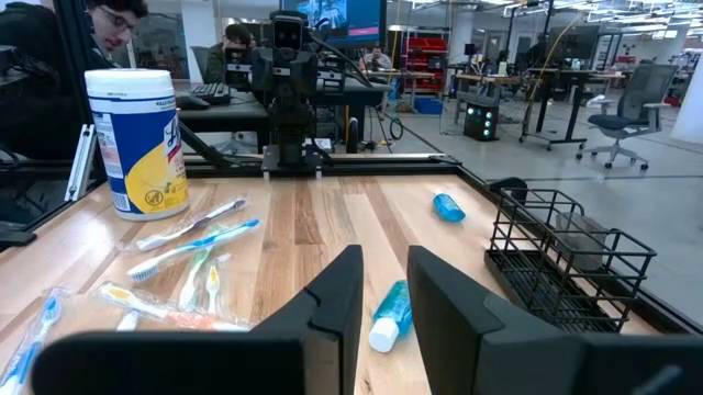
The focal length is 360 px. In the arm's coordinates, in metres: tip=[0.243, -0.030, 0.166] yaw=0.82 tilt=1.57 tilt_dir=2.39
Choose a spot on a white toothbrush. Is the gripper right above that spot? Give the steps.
White toothbrush: pixel (213, 278)
Where the gripper would land: below the image
Gap right in the image: about -0.163 m
Gap up in the image: about 0.251 m
Image right, in the arm's axes = (cos(yaw), sin(yaw)) = (cos(0.82), sin(0.82)) = (0.682, 0.731)
Image up, in the arm's axes = (-sin(yaw), cos(yaw)) = (-0.731, 0.682)
Move = gap right * image right + gap up * image up = -0.163 * (0.682, 0.731) + 0.251 * (-0.731, 0.682) = (-0.295, 0.052) m
Goal = tip + move = (0.243, -0.030) + (-0.295, 0.052) = (-0.052, 0.022) m
Length of the move = sqrt((-0.295)^2 + 0.052^2) = 0.300 m
Lined up (within 0.02 m)? 0.300 >= 0.02, so no
